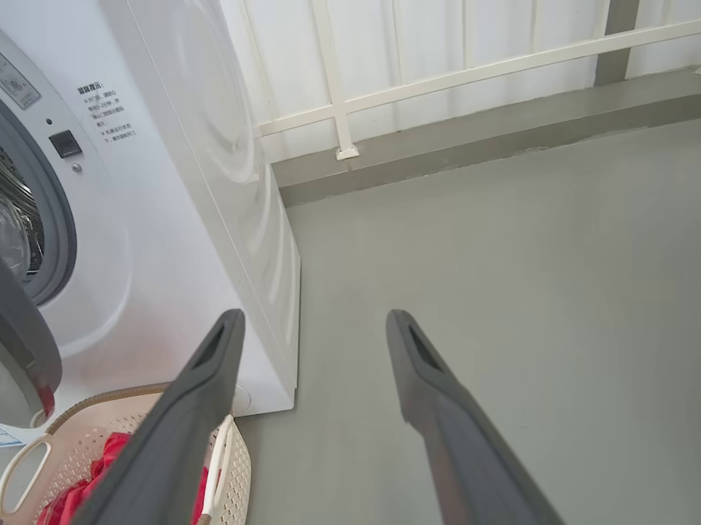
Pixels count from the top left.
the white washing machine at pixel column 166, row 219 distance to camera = 35.7 cm
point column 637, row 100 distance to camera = 122.7 cm
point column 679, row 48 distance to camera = 133.2 cm
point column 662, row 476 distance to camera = 43.5 cm
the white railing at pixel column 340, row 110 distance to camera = 126.4 cm
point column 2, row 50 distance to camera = 27.6 cm
